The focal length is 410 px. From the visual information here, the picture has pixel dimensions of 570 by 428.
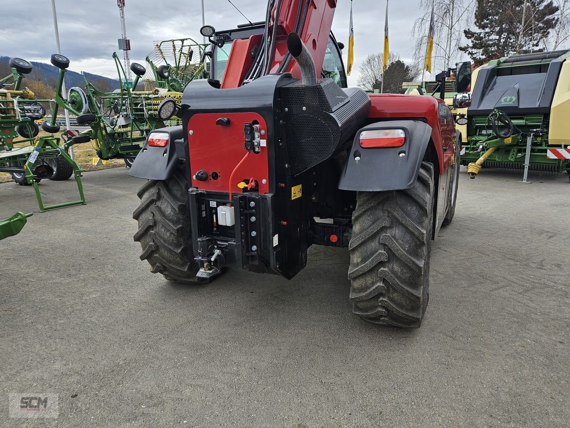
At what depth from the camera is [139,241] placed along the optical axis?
3.25 metres

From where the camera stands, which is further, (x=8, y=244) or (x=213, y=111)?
(x=8, y=244)

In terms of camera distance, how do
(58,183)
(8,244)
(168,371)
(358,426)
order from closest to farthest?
(358,426)
(168,371)
(8,244)
(58,183)

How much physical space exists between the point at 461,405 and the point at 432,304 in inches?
45.2

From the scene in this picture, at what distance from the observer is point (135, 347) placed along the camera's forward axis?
2.60 meters

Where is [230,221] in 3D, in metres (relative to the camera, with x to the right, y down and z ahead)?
(-0.34, 0.05, 2.57)

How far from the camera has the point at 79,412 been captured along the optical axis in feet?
6.64

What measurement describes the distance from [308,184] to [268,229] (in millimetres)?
503

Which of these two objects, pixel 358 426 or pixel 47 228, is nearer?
pixel 358 426

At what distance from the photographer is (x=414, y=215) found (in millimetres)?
2476

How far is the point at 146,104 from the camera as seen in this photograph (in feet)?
31.2

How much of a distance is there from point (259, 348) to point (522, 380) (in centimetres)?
150

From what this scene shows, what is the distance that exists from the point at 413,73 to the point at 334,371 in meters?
30.8

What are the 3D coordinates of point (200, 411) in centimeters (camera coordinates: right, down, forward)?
(-42, 98, 202)

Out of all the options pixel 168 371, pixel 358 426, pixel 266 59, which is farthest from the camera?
pixel 266 59

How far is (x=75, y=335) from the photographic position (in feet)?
9.00

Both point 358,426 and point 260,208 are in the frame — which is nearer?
point 358,426

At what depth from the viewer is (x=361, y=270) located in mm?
2482

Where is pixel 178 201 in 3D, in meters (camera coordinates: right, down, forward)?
(-0.80, -0.09, 3.07)

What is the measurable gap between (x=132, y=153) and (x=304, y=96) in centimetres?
801

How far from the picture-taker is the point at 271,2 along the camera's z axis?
293 centimetres

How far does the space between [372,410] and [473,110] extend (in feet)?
28.2

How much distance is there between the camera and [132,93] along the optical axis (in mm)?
9373
